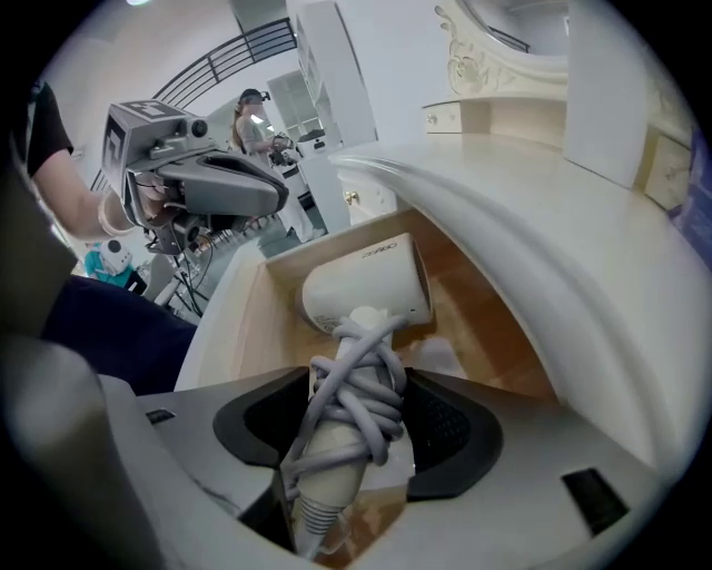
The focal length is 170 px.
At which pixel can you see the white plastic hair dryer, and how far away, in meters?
(368, 291), 0.106 meters

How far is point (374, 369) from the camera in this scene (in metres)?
0.08

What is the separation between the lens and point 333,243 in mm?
183

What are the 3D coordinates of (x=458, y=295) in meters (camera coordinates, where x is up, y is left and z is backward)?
(-0.013, -0.118, -0.173)

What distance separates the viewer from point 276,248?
7.014ft

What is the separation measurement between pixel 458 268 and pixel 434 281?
0.125ft

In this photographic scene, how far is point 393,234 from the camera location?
0.18 metres

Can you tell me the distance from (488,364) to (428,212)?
14.1 cm

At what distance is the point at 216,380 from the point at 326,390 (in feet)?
0.28

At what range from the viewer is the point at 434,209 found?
80mm

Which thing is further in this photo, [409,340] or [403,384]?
[409,340]

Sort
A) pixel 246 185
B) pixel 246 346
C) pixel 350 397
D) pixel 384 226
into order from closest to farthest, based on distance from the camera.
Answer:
pixel 350 397 < pixel 246 185 < pixel 246 346 < pixel 384 226

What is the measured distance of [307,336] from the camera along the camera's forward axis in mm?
191

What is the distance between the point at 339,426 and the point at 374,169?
0.21 m

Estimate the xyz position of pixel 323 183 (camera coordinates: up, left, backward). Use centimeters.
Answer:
(76.9, 24.7, -115.7)

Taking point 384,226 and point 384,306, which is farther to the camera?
point 384,226

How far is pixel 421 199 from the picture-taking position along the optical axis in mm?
91

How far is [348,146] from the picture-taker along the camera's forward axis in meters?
0.99
